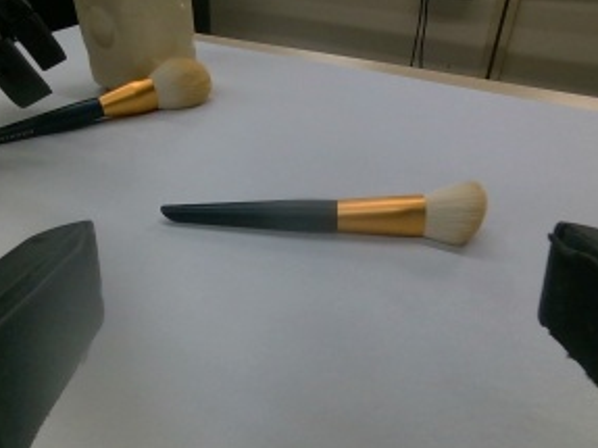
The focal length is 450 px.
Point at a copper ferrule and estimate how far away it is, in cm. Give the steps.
Pixel: (128, 101)
Edge pixels: (102, 106), (155, 93)
Apparent span = √((155 − 102)² + (106 − 93)²) = 55 px
True span ≈ 4.3 cm
Distance from the camera = focal length × true span ÷ apparent span = 450 × 4.3 ÷ 55 = 35.2 cm
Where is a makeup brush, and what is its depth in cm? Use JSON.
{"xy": [176, 88], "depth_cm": 38.2}
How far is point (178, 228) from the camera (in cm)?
25.3
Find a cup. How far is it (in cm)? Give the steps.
Pixel: (134, 7)
Edge pixels: (79, 28), (191, 4)
Apparent span = √((191 − 79)² + (28 − 4)²) = 115 px
True span ≈ 9.9 cm
Distance from the camera = focal length × true span ÷ apparent span = 450 × 9.9 ÷ 115 = 38.7 cm
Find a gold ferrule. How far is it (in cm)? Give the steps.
Pixel: (390, 215)
Edge pixels: (338, 216), (426, 216)
Apparent span = 426 − 338 = 88 px
True span ≈ 4.5 cm
Distance from the camera = focal length × true span ÷ apparent span = 450 × 4.5 ÷ 88 = 23.0 cm
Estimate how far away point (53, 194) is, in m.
0.282
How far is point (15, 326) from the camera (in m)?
0.061
